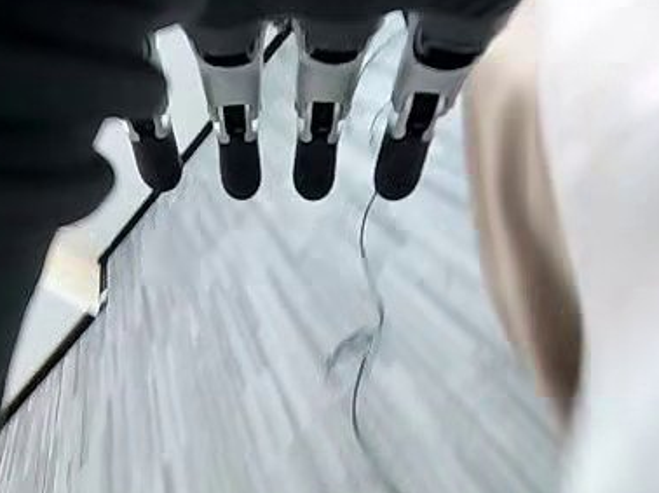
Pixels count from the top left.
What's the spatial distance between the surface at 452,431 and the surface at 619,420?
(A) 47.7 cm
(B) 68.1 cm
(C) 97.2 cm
B
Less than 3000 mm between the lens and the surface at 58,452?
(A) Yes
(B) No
A
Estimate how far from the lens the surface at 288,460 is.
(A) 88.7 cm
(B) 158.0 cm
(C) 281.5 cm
A
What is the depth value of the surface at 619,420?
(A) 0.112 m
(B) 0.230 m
A
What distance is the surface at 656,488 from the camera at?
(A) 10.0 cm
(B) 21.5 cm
A
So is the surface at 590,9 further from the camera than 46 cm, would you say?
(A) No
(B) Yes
A
